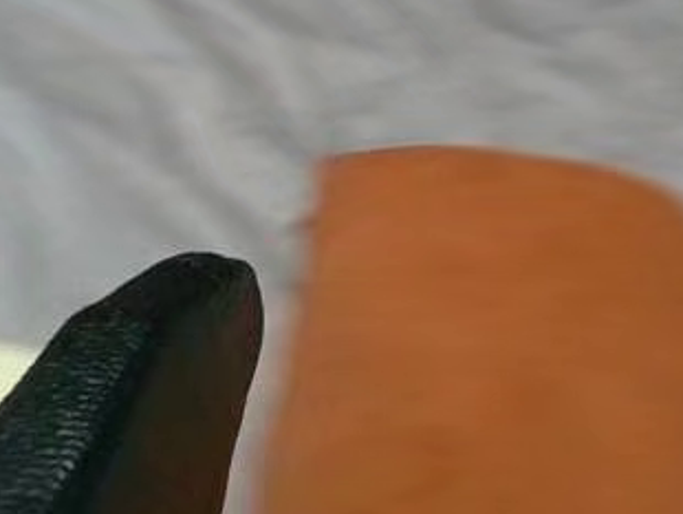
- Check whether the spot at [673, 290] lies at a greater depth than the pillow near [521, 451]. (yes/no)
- yes
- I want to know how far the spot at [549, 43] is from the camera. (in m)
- Depth: 0.735 m.
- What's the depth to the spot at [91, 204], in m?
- Its depth is about 0.606 m.
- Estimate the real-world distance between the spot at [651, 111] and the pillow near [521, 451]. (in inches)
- roughly 16.7 in
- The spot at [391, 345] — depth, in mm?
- The spot at [391, 345] sits about 360 mm away.
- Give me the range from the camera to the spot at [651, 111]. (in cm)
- Approximately 65.0 cm.
